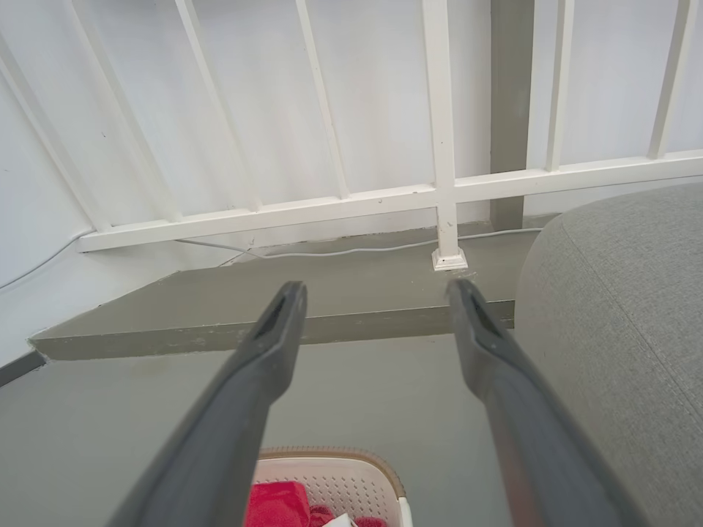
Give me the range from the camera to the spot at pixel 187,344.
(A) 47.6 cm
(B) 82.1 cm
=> (B)
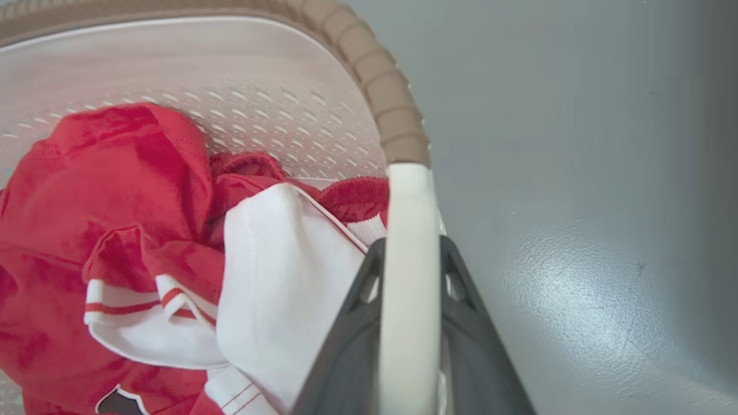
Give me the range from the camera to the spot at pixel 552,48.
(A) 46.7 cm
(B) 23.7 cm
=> (B)
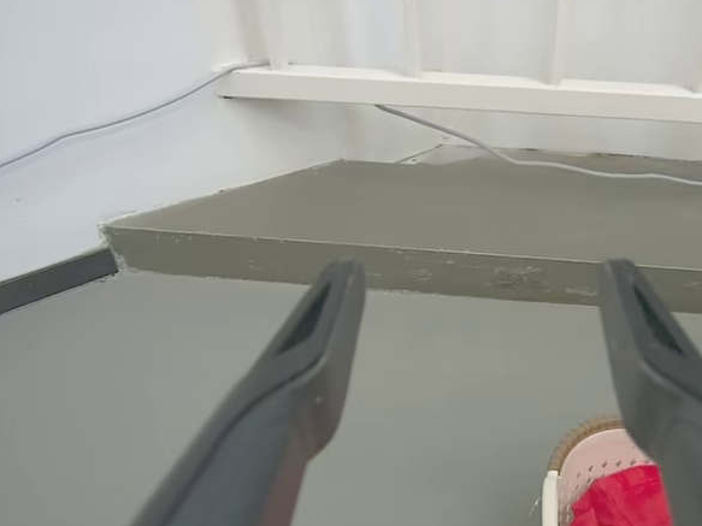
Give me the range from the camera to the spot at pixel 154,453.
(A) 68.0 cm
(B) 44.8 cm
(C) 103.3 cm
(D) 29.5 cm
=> (A)
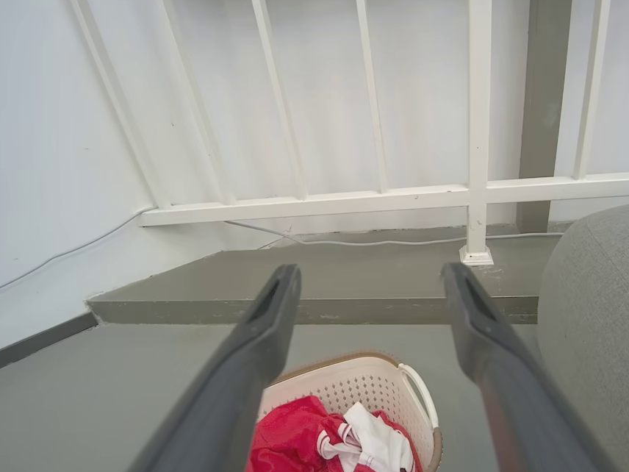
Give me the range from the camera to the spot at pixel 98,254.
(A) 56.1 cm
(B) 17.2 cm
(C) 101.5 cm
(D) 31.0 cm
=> (C)
